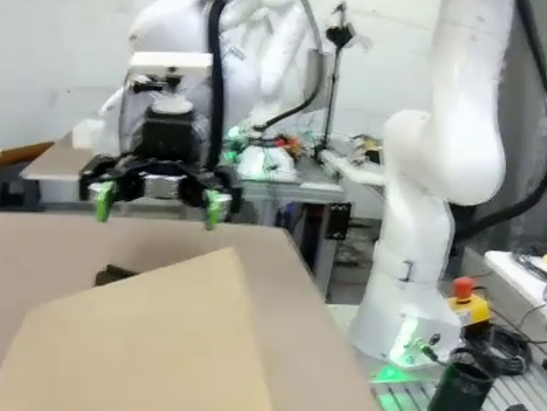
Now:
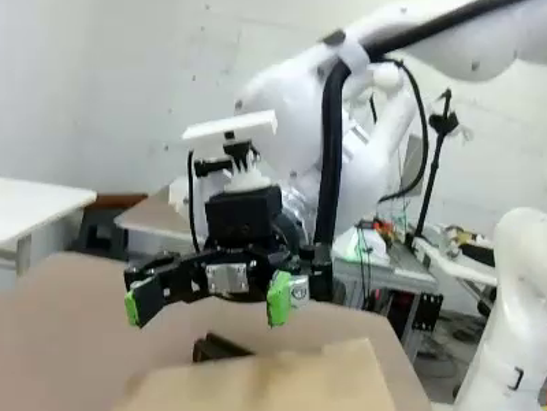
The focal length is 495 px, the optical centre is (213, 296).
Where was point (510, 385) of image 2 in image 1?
[401, 277]
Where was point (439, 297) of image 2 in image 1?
[347, 205]
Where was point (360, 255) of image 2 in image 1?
[266, 173]
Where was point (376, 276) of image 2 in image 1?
[283, 191]
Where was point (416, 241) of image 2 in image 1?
[322, 154]
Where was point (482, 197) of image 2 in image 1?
[387, 105]
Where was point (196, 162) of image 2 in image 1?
moved
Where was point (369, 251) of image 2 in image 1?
[275, 168]
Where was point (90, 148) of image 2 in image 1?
out of view
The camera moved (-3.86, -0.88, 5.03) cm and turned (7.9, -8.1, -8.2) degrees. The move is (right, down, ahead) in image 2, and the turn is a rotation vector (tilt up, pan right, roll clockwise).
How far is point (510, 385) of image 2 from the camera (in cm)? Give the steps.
Match in image 1: (401, 277)
Lens distortion: too large to triangulate
Depth by eye ≈ 61.4 cm
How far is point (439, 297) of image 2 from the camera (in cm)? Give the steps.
Match in image 1: (347, 205)
Lens distortion: too large to triangulate
Depth by eye ≈ 165.4 cm
